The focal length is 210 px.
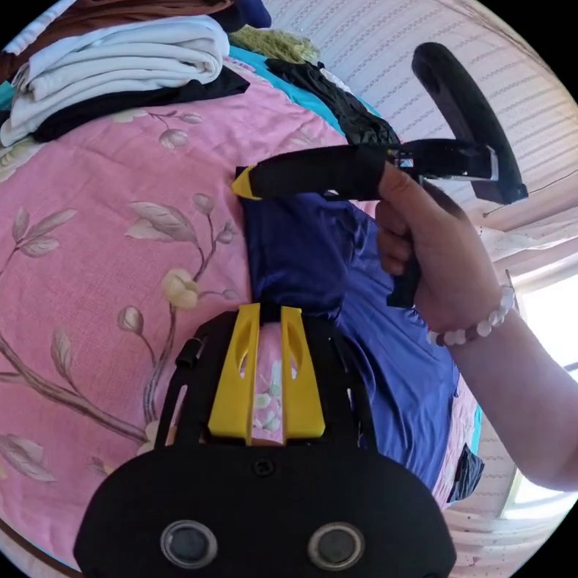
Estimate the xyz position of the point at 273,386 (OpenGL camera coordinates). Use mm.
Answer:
(-12, -80, -158)

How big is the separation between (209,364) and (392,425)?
302 millimetres

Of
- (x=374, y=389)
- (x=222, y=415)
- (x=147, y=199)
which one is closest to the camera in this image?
(x=222, y=415)

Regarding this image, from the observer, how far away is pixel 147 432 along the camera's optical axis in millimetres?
94

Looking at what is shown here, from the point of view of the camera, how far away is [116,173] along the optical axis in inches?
5.17

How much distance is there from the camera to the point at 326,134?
0.394 metres

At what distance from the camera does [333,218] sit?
27.3 cm

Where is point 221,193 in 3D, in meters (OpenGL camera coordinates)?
(-0.065, 0.095, -0.185)

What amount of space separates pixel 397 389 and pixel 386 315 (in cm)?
11.5

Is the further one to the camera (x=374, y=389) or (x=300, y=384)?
(x=374, y=389)

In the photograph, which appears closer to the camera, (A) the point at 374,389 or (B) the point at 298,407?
(B) the point at 298,407

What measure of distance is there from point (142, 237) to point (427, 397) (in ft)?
1.621

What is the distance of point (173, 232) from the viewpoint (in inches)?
5.77

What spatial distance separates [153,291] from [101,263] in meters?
0.046

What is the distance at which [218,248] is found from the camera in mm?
168

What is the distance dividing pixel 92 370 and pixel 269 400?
134mm

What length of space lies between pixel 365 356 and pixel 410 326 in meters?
0.170

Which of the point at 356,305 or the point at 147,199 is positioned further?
the point at 356,305

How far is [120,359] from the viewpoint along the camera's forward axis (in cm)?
9.8

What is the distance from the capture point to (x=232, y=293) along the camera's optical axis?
0.164 metres

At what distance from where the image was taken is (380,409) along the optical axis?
235 millimetres

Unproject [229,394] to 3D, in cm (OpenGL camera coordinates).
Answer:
(-2.1, -3.8, -6.7)

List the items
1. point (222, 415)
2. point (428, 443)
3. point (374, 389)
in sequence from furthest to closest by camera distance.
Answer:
point (428, 443)
point (374, 389)
point (222, 415)
